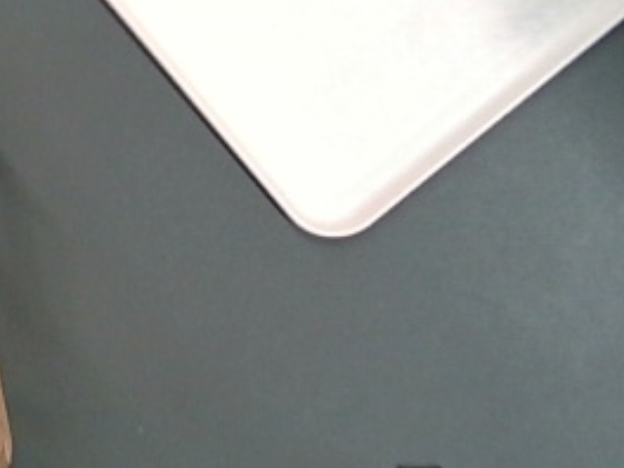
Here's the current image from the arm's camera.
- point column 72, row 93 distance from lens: 53.1 cm
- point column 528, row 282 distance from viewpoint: 59.5 cm
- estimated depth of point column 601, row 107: 57.8 cm
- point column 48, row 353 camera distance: 56.3 cm
